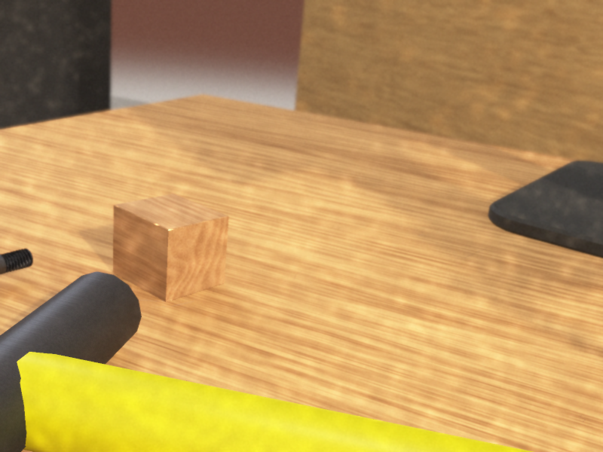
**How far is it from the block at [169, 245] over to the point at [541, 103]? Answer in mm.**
Approx. 3543 mm

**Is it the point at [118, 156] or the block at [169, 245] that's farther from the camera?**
The point at [118, 156]

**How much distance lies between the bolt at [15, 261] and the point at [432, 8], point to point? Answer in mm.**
Approx. 4148 mm

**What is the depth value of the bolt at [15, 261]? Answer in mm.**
Approx. 277 mm

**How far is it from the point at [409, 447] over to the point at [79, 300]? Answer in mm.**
Approx. 109 mm

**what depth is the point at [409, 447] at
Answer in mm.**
Approx. 162 mm

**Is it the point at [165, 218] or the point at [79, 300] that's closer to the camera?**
The point at [79, 300]

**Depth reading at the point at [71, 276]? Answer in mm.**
Approx. 290 mm

